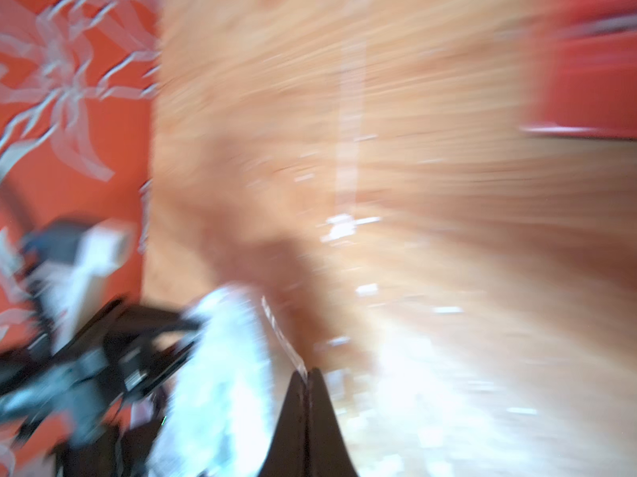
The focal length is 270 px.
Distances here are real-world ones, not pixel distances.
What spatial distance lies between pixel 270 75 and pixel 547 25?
0.228 meters

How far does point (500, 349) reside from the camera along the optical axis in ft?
0.434

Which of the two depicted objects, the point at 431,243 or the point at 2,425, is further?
the point at 2,425

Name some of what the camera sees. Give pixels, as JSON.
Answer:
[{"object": "thin clear strip", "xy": [282, 342]}]

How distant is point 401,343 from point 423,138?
0.380ft

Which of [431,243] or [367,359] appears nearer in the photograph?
[431,243]

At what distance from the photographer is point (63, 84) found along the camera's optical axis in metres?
0.491

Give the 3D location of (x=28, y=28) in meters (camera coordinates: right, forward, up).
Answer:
(-0.513, 0.446, 0.348)

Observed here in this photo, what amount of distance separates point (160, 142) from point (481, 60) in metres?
0.624

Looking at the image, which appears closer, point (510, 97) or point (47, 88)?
point (510, 97)

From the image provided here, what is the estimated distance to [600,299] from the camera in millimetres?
110

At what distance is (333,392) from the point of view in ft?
0.677

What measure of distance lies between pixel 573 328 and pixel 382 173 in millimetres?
117

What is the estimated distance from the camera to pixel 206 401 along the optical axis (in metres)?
0.193

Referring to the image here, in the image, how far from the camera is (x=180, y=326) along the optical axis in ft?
0.754

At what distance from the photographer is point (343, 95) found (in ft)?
0.671

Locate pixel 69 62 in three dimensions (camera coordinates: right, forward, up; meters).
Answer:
(-0.480, 0.490, 0.317)

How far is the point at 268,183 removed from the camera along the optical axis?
0.276 m
